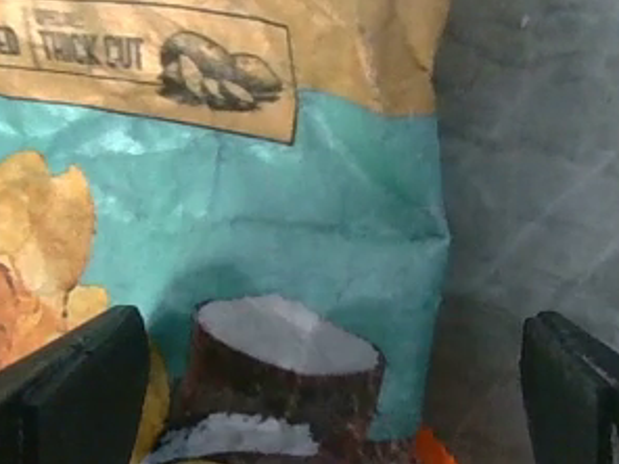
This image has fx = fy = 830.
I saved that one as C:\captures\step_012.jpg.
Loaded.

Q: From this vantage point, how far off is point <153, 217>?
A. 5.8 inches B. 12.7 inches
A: A
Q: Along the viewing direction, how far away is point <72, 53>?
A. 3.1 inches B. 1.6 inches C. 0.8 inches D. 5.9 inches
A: D
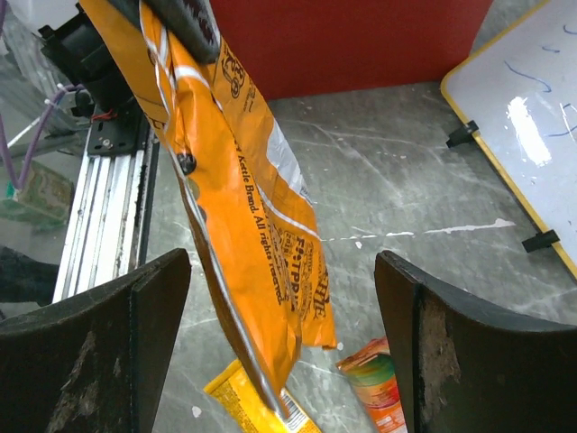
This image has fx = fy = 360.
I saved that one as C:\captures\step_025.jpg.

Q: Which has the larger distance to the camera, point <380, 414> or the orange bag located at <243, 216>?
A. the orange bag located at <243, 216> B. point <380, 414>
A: B
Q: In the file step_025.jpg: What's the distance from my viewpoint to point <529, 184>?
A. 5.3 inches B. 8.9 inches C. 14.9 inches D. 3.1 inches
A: C
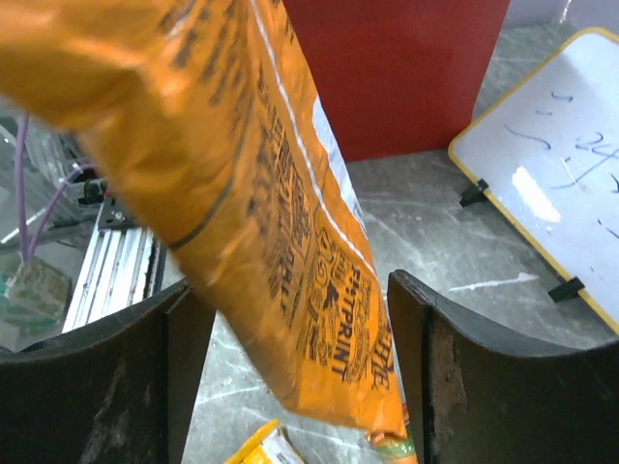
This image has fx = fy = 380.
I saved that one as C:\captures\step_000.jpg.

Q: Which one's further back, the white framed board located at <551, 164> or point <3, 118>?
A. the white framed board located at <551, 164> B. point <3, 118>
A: B
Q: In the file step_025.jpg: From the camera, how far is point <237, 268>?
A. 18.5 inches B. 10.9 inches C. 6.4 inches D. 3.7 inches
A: D
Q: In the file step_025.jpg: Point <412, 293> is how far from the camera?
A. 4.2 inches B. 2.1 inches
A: A
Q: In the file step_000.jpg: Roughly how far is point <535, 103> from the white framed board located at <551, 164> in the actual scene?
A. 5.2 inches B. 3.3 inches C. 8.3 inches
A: B
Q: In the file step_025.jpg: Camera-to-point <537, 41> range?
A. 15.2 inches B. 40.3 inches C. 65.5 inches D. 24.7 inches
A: A
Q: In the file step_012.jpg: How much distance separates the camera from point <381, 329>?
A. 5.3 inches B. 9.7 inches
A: A
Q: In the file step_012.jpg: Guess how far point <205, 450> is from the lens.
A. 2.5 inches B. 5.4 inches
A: B
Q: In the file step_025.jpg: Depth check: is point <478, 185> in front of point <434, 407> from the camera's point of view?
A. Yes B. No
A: B
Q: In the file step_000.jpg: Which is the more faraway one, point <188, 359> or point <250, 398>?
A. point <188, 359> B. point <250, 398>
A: B
